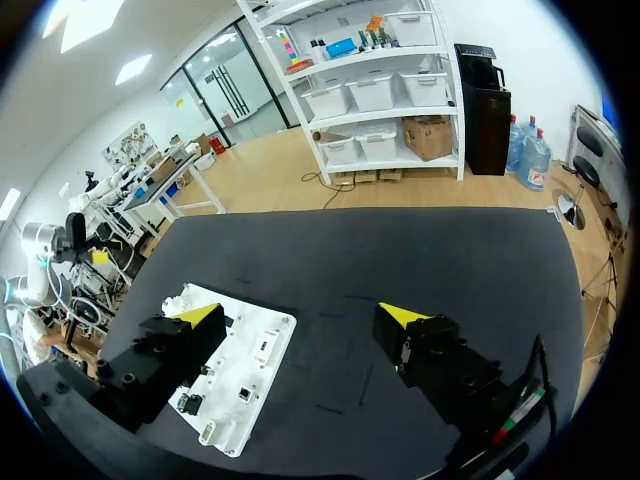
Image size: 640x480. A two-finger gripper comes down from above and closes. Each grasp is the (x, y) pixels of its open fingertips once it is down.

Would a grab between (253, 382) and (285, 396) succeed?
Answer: No

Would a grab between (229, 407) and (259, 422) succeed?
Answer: No

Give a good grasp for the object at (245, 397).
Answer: [[237, 390], [264, 400]]

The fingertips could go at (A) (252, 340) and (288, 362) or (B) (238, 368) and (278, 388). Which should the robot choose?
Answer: A

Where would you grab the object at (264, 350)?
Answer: [[251, 340], [291, 356]]

